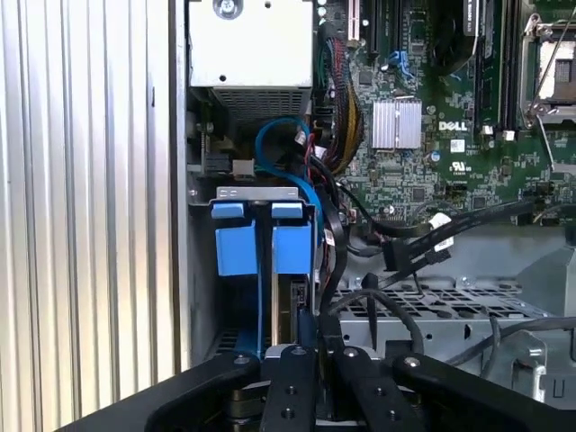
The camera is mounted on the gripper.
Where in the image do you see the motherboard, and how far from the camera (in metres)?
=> (423, 143), 0.324 metres
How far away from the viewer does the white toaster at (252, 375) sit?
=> no white toaster in view
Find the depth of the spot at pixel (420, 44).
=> 0.316 metres
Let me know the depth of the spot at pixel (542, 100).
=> 0.319 metres
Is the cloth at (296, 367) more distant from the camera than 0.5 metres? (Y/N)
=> not in the image
